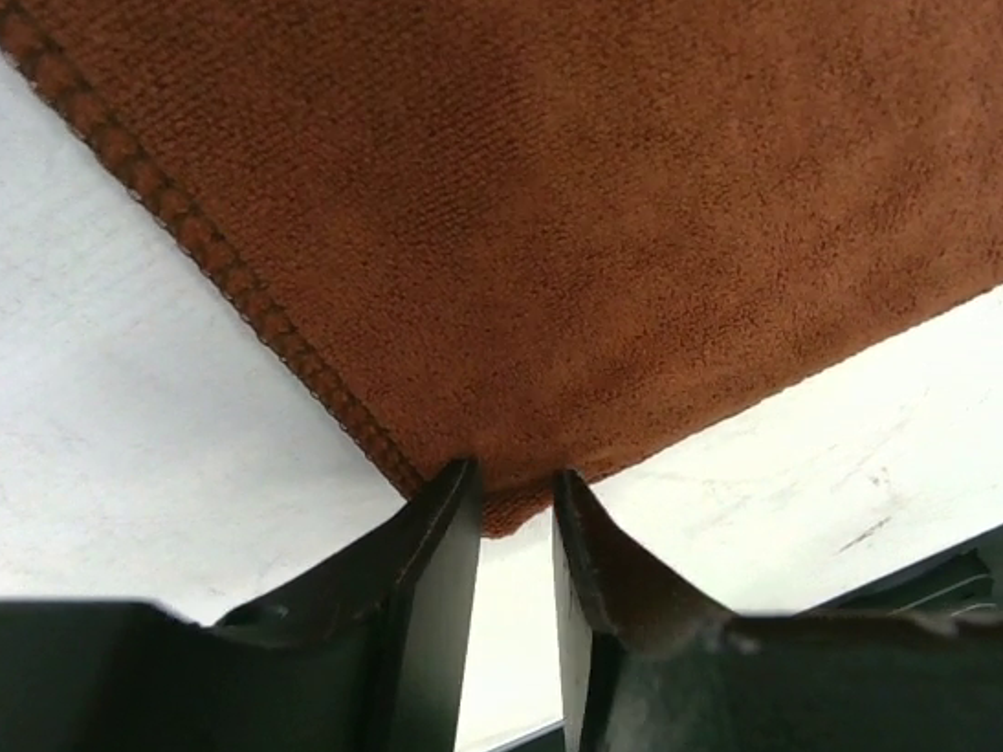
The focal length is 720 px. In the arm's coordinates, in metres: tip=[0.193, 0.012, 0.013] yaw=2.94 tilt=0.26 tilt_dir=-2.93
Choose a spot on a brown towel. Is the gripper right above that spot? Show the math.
Brown towel: pixel (547, 208)
Going straight down, the gripper lands at: (512, 481)
Gap right in the picture ≈ 0.007 m
Gap up in the picture ≈ 0.062 m
Picture right, in the arm's axes = (cos(yaw), sin(yaw)) = (cos(2.94), sin(2.94)) = (-0.980, 0.200)
Picture up, in the arm's axes = (-sin(yaw), cos(yaw)) = (-0.200, -0.980)
Move = gap right · picture right + gap up · picture up = 0.007 · (-0.980, 0.200) + 0.062 · (-0.200, -0.980) = (-0.019, -0.059) m
New position = tip + move = (0.193, 0.012) + (-0.019, -0.059) = (0.174, -0.047) m
Distance to move = √((-0.019)² + (-0.059)²) = 0.062 m
Lined up (within 0.02 m)? 0.062 ≥ 0.02, so no
